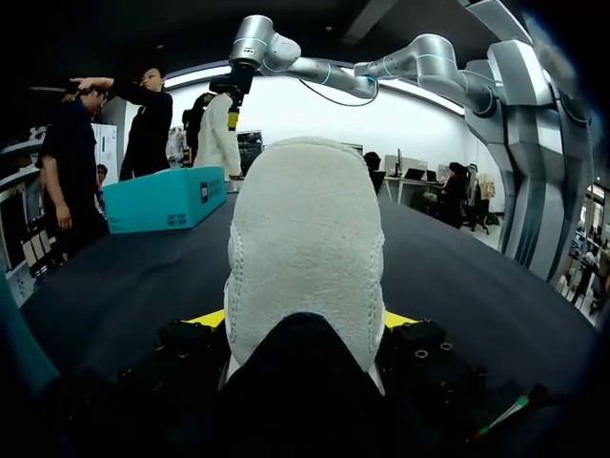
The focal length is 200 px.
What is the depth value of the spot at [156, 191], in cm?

36.6 centimetres.

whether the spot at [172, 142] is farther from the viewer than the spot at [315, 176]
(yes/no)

Yes.

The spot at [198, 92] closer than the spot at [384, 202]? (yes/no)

No.

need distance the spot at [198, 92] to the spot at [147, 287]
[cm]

372.4 centimetres.

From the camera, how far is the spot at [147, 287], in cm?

19.3 centimetres.

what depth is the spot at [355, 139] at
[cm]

300.6 centimetres.

